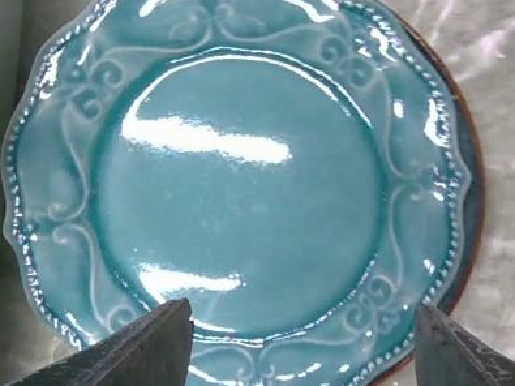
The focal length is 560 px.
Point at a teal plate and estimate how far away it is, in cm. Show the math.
Pixel: (237, 174)
Edges: (37, 59), (436, 303)
Size in pixels = √((436 − 37)² + (303 − 59)²) = 468 px
Physical size ≈ 20.2 cm
Depth = focal length × physical size ÷ size in pixels = 560 × 20.2 ÷ 468 = 24.2 cm
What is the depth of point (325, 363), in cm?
26.4
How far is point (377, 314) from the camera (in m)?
0.26
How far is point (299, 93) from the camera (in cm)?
25.4
